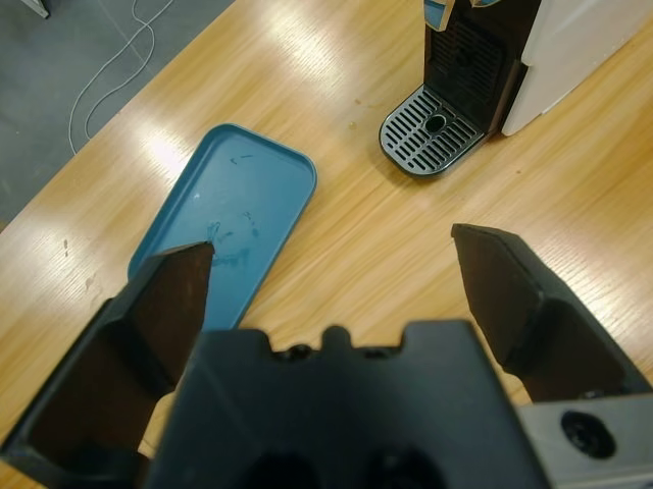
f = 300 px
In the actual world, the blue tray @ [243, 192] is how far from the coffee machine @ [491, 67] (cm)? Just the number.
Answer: 27.4
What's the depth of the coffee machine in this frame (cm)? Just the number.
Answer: 21.9
